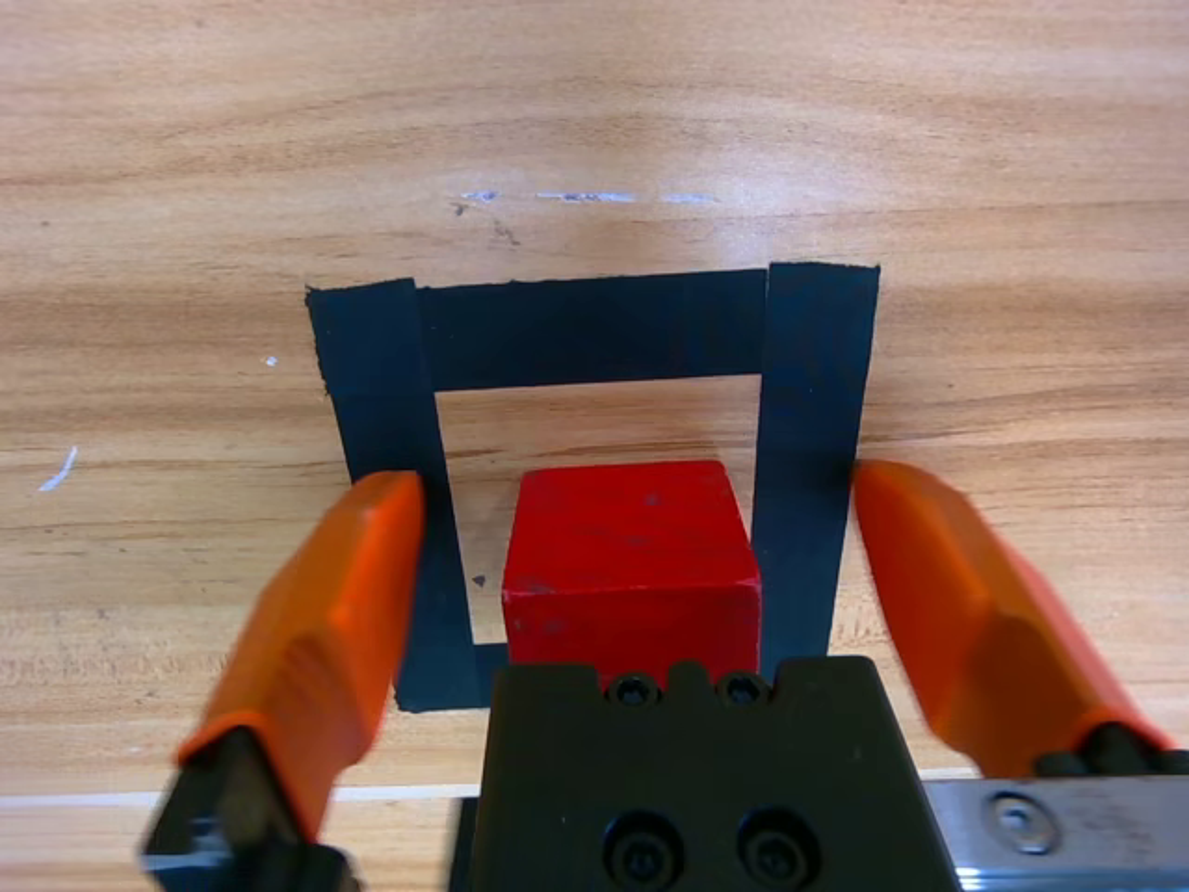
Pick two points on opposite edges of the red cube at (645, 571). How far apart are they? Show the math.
Physical size ≈ 3.9 cm
Opposite edges: (506, 571), (757, 571)
Apparent size = 757 − 506 = 251 px
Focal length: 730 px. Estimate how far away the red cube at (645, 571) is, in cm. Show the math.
Depth = focal length × physical size ÷ apparent size = 730 × 3.9 ÷ 251 = 11.3 cm
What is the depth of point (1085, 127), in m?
0.12
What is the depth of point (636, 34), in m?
0.11
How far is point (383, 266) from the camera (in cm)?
12.9
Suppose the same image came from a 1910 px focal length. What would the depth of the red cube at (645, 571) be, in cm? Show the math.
Depth = focal length × physical size ÷ apparent size = 1910 × 3.9 ÷ 251 = 29.7 cm
